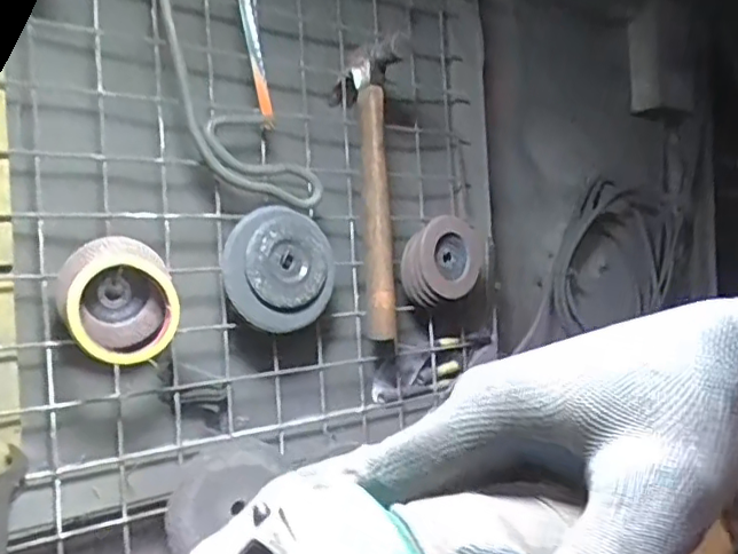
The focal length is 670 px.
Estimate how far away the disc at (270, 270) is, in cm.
68.7
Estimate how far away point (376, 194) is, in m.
0.722
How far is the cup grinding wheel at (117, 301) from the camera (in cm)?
59.2
